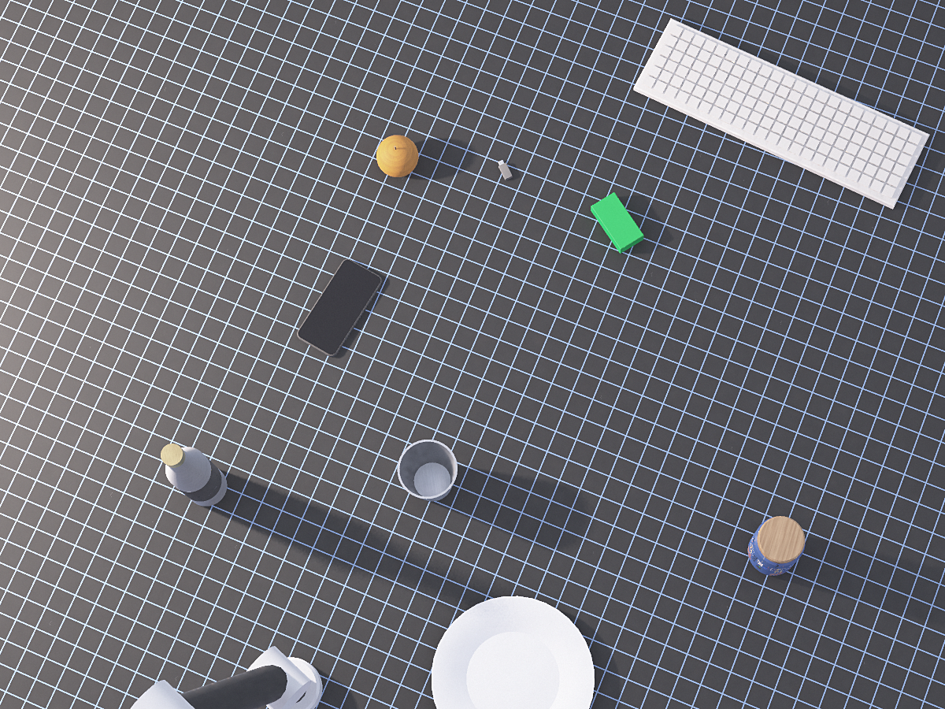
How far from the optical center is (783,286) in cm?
255.7

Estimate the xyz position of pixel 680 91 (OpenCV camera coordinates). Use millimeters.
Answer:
(318, -403, 2629)

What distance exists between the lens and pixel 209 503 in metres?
2.506

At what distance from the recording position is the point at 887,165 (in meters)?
2.580

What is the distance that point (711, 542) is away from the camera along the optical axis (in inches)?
97.03

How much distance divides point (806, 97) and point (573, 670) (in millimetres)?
936

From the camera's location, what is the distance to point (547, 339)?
2.556 meters

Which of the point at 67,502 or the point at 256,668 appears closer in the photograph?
the point at 256,668

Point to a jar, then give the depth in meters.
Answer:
(776,545), 2.337 meters

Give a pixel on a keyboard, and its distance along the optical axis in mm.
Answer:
(782, 113), 2611 mm

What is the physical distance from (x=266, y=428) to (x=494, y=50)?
27.19 inches

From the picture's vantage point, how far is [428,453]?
2477 millimetres

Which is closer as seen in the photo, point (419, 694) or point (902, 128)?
point (419, 694)

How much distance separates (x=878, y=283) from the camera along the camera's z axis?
255.0cm

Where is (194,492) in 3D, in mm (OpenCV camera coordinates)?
(-392, 195, 2416)

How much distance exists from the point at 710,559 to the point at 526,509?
10.79 inches

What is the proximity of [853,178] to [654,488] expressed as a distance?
56.0cm

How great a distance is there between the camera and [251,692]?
7.033 feet
